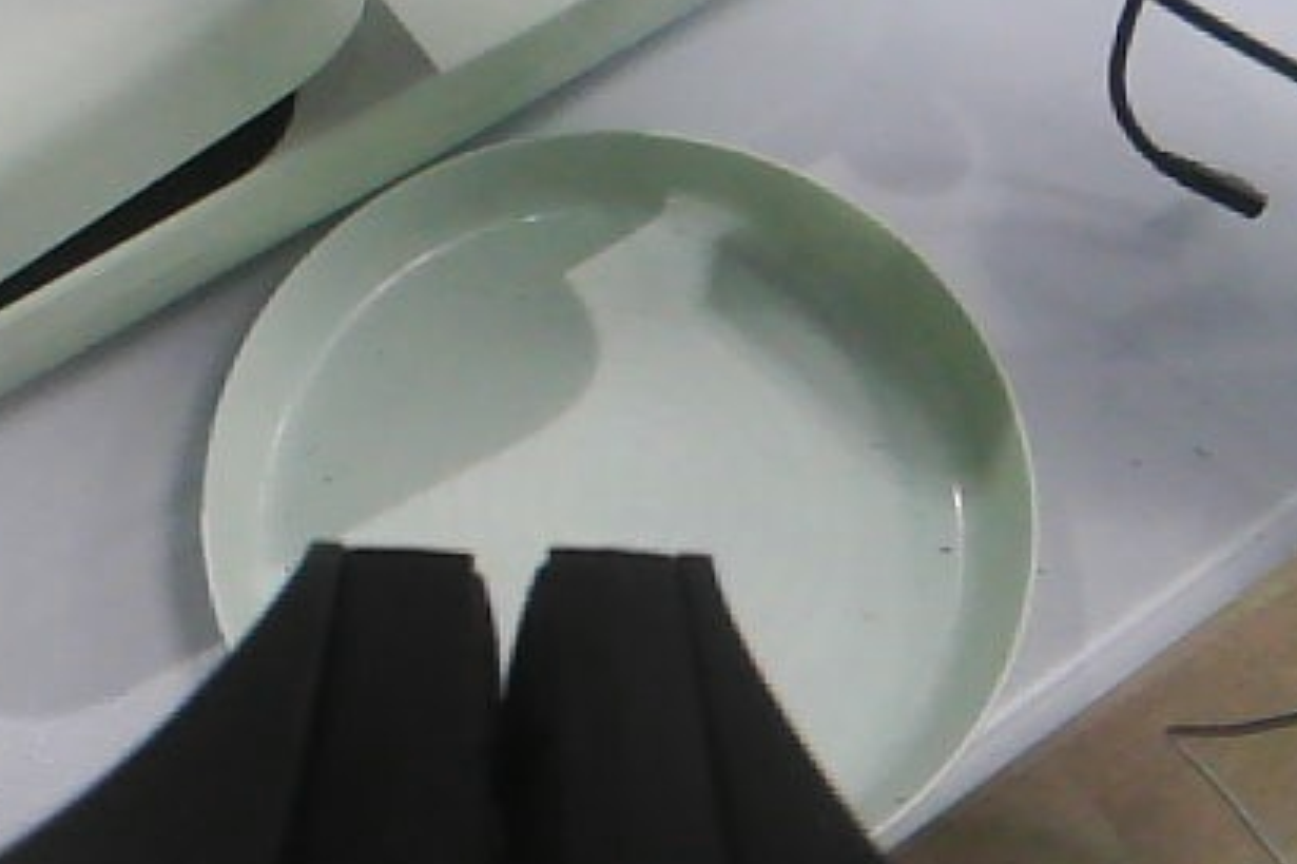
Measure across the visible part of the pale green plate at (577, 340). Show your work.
Physical size ~ 18.1 cm
Edge pixels: (256, 325), (1029, 556)
Size in the image = sqrt((1029 - 256)**2 + (556 - 325)**2) = 807 px
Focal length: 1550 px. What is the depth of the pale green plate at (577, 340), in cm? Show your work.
Distance = focal length * physical size / size in the image = 1550 * 18.1 / 807 = 34.8 cm
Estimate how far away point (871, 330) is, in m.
0.374
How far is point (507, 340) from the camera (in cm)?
37.8
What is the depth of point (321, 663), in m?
0.094
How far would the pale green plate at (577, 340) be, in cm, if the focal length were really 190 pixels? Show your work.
Distance = focal length * physical size / size in the image = 190 * 18.1 / 807 = 4.3 cm
